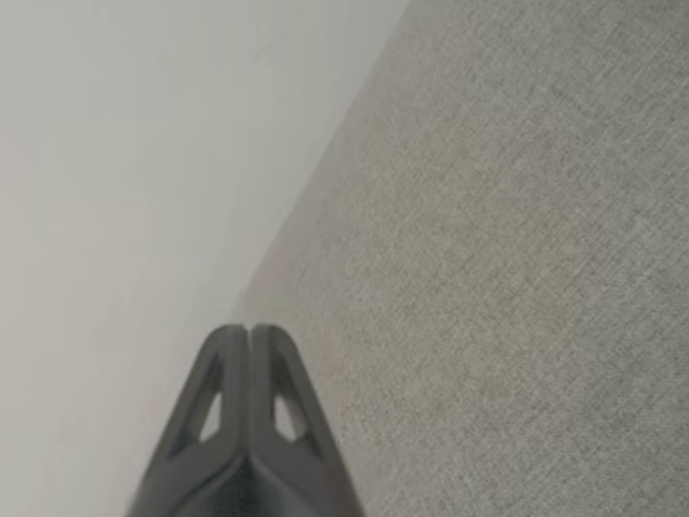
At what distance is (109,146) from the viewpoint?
0.602m

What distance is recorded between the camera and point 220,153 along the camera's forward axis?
0.634m

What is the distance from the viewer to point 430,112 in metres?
0.314

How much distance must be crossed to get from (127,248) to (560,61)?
0.492 metres

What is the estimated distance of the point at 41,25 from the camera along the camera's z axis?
53.7 centimetres

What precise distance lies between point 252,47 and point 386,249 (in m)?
0.348

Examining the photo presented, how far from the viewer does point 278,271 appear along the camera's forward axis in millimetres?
403

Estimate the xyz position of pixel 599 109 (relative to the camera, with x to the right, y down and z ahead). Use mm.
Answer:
(75, -44, 226)

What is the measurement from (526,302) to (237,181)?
0.458m

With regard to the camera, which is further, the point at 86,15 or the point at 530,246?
the point at 86,15

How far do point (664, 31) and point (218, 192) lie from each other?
0.483 meters

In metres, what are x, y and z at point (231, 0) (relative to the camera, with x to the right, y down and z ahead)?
(-0.091, -0.207, 0.568)

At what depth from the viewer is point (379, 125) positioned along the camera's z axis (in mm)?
357

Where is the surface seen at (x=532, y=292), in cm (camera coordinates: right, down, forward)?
(5.4, 1.0, 22.7)

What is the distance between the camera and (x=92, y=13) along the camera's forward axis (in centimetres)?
54.3

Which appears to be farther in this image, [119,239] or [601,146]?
[119,239]

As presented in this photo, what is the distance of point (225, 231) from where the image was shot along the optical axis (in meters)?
0.674

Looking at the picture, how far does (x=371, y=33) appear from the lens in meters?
0.606

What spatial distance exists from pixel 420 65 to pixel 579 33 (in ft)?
0.342
